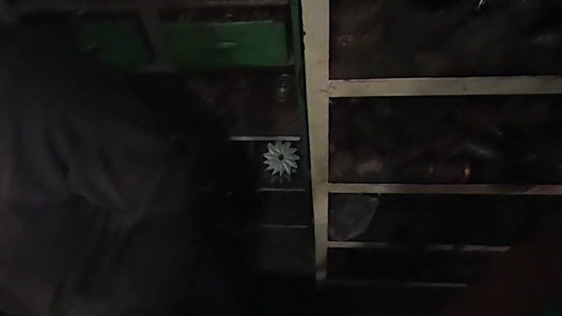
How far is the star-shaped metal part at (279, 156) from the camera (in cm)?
132.0
